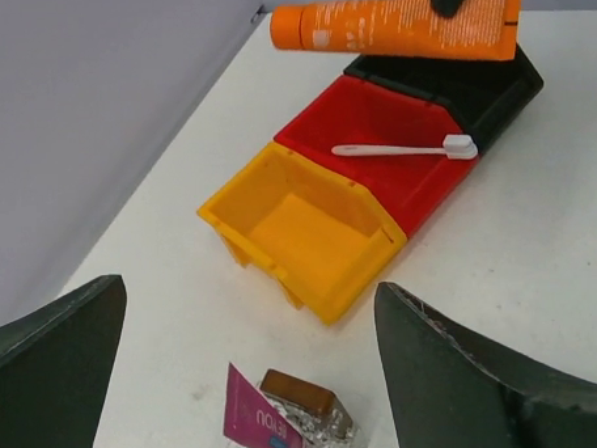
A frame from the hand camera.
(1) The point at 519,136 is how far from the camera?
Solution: About 58.2cm
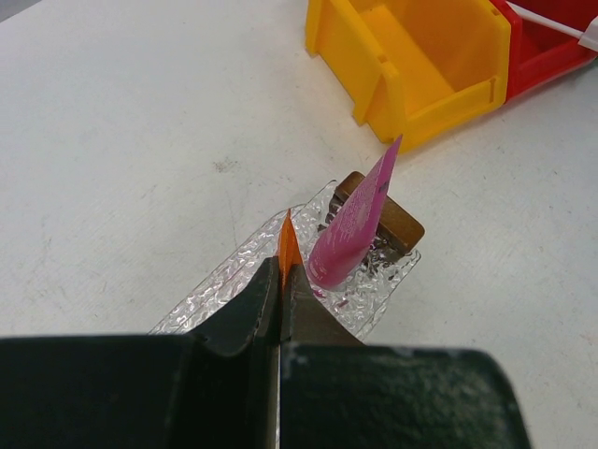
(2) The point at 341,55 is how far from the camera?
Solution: About 32.6cm
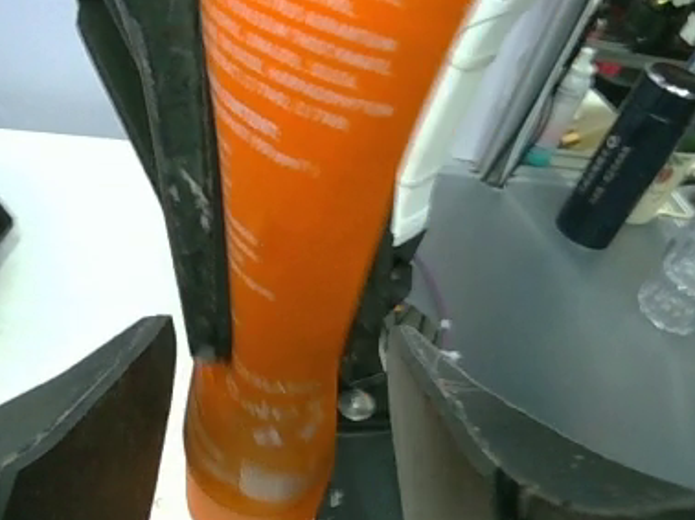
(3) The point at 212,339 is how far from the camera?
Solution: About 9.9cm
